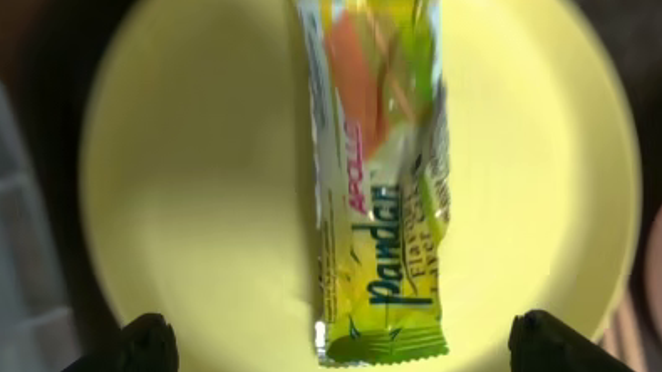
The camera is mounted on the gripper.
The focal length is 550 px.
How far away does point column 532, row 351 sit from the point where this was shot? Reply in plain English.
I'd estimate 8.9cm.
What's the distance from my viewpoint to point column 505, row 240? Reply in plain English.
The camera is 20.3cm from point column 505, row 240.
What's the depth of point column 201, row 243 in this frame? Reply in plain English.
Depth: 18.5cm.
Could you estimate how far point column 155, row 250 is from the camera? Reply in plain English.
Point column 155, row 250 sits about 18.0cm away.
Give an estimate of the distance between point column 406, row 15 and point column 532, row 351. Reply in plain English.
My estimate is 14.2cm.
